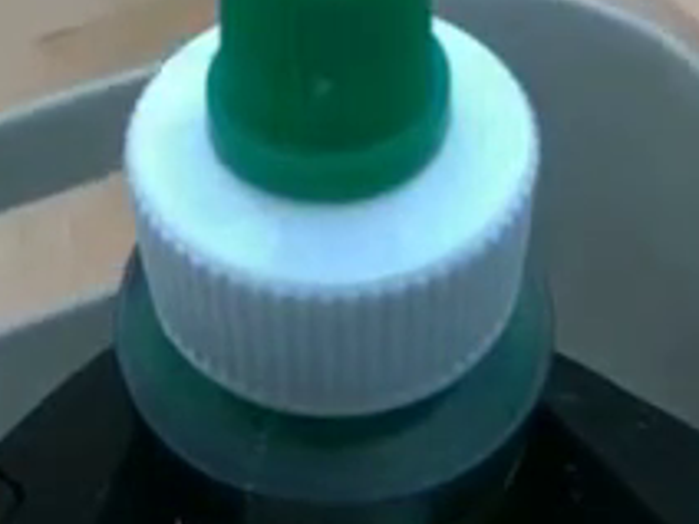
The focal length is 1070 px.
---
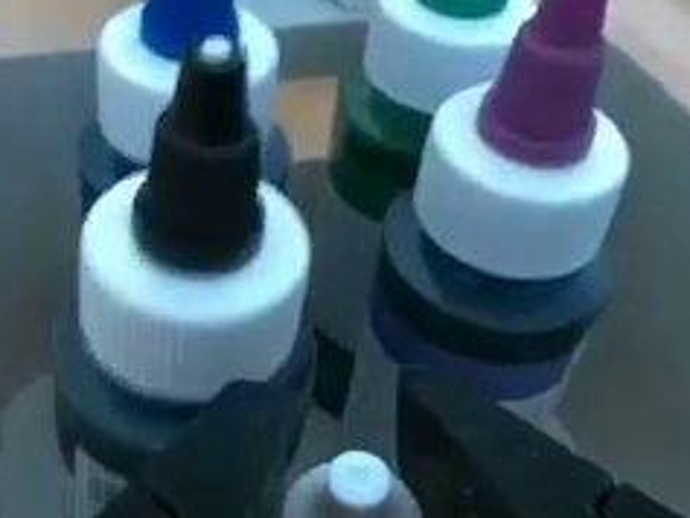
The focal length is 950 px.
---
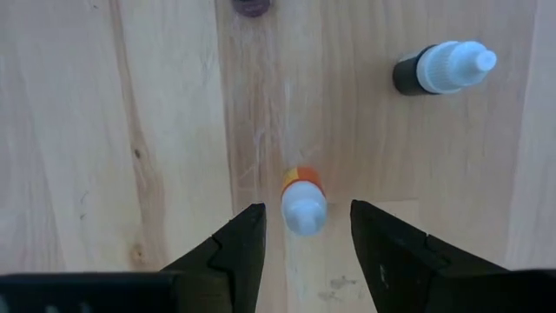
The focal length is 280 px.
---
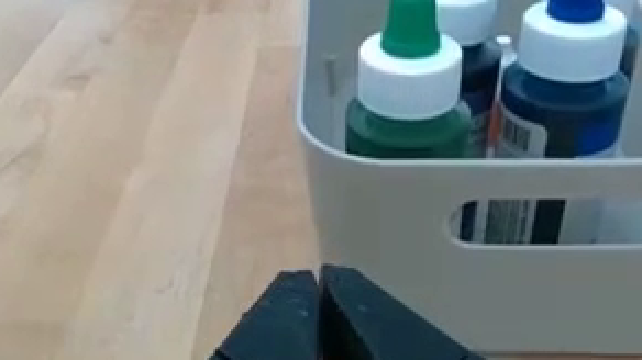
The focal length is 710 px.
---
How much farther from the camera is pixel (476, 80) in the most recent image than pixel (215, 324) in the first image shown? 15.1 cm.
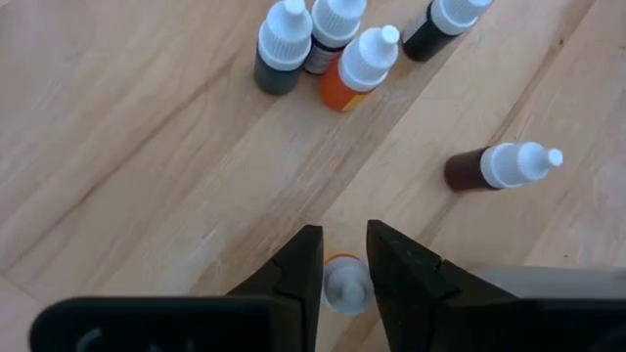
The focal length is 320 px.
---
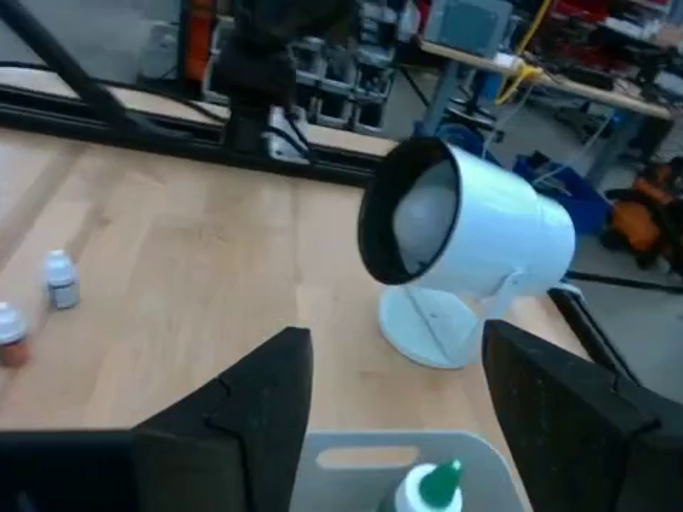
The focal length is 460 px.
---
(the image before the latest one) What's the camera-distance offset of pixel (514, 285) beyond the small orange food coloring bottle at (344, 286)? About 4.6 cm.
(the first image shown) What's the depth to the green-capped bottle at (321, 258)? About 6.9 cm.
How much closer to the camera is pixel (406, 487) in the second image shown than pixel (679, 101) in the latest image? 251.3 cm.
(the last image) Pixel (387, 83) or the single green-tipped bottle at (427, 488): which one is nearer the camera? The single green-tipped bottle at (427, 488).
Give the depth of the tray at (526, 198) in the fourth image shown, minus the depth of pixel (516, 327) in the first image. 10.8 cm.
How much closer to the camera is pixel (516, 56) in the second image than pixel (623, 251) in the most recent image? 251.8 cm.
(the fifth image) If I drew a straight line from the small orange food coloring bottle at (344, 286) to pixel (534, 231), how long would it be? About 12.2 cm.
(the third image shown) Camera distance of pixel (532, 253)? About 14.5 cm.
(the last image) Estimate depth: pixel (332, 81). About 207.0 cm.
